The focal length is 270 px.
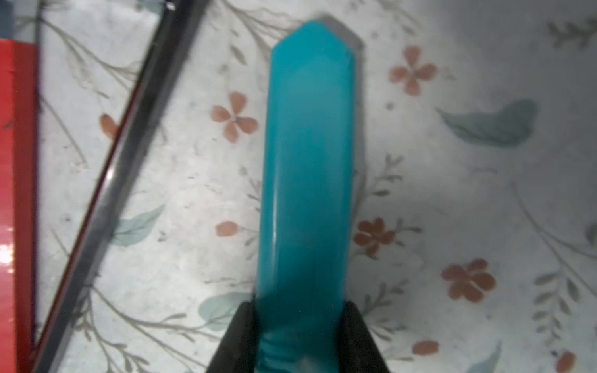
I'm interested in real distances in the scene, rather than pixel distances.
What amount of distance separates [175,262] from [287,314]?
4.6 cm

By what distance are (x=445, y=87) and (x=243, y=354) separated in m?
0.090

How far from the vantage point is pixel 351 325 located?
8.1 cm

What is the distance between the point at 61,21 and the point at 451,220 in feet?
0.445

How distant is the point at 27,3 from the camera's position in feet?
0.240

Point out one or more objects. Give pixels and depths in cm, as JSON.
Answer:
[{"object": "teal cutter", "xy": [309, 164], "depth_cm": 7.6}]

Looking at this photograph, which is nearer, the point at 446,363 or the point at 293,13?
the point at 293,13

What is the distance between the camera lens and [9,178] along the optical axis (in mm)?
86

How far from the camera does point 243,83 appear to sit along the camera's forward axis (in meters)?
0.080

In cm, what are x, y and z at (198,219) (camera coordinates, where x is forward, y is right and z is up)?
(9.4, -3.5, -1.0)

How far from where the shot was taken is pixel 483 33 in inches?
2.80

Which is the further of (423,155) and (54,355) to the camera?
(54,355)

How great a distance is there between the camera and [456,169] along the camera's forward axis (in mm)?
83

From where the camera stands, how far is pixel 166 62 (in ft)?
0.239

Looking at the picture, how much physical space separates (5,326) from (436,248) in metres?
0.159

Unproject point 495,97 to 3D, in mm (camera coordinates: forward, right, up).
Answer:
(76, 58, 24)

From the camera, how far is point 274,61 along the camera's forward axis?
2.86 inches
